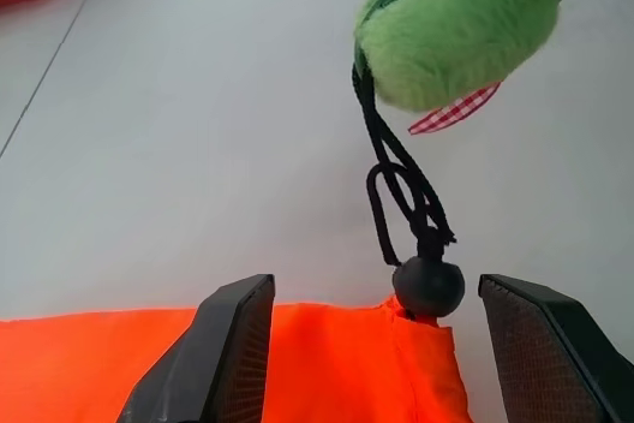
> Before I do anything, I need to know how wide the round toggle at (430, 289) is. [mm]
Around 16 millimeters, I'd say.
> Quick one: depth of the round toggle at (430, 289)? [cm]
Maybe 10.8 centimeters.
